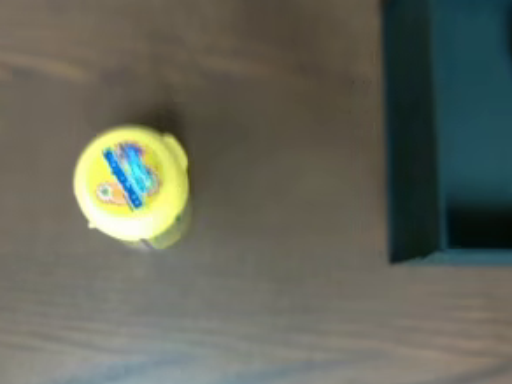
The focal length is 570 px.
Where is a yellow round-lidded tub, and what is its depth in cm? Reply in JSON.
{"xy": [128, 176], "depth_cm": 27.9}
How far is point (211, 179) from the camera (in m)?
0.375
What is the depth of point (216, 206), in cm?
37.3
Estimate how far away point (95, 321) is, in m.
0.359
